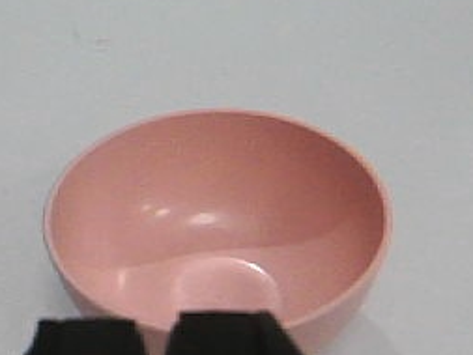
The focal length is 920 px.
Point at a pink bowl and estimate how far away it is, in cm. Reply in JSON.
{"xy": [191, 210], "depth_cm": 41.4}
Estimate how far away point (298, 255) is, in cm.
39.1
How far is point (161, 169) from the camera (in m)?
0.411
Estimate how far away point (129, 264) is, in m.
0.395
